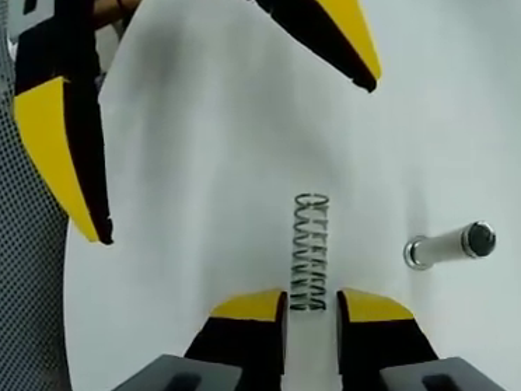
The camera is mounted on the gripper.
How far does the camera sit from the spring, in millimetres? 134
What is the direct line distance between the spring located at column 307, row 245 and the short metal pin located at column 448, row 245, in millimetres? 67
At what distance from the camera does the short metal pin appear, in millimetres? 86
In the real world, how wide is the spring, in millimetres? 16
